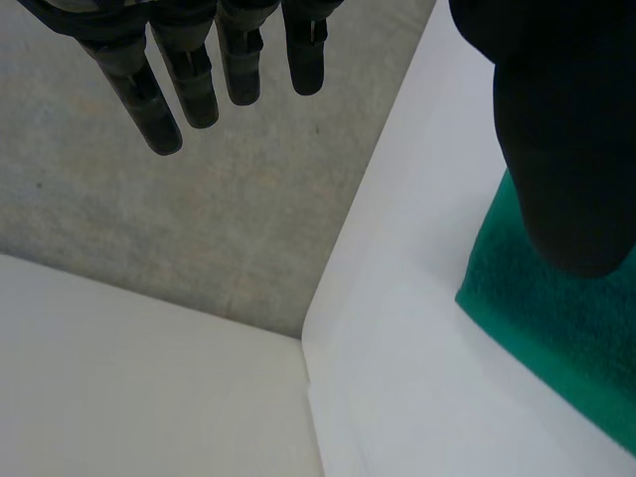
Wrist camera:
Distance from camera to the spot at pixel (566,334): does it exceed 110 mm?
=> yes
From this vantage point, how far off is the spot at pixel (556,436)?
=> 18.9 cm
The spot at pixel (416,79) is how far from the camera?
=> 56.3 cm
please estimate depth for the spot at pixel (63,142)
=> 57.9 cm
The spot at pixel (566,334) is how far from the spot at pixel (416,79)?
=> 46.1 cm
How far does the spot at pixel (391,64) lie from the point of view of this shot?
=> 62.2 cm
